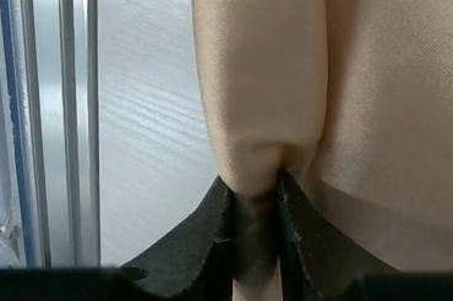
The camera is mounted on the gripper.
### Distance of the cloth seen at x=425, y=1 from the gripper fingertips?
A. 7cm B. 5cm
A

